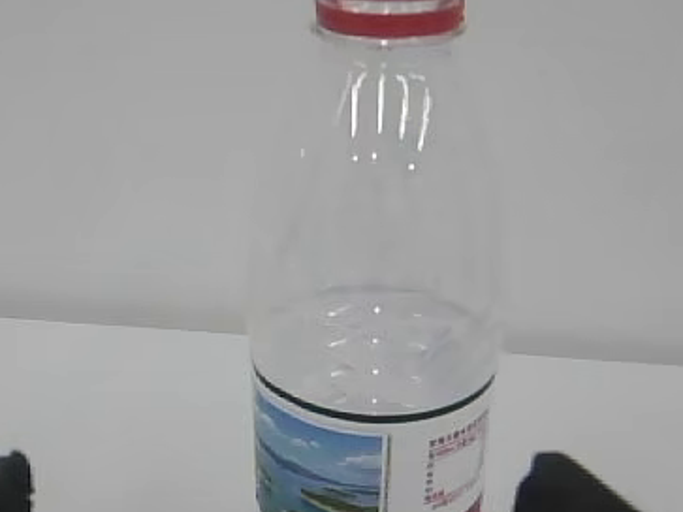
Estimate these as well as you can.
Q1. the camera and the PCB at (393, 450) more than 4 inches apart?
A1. can't see any PCB

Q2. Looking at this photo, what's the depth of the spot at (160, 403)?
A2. 16.9 inches

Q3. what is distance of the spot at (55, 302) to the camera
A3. 20.4 inches

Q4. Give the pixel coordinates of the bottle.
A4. (375, 388)

